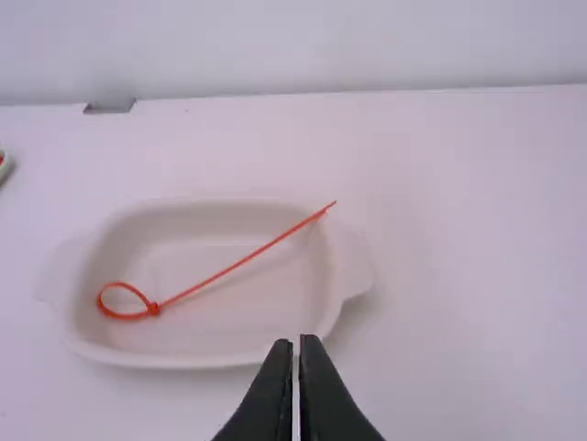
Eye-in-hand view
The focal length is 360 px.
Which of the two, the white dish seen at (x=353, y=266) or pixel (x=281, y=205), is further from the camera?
pixel (x=281, y=205)
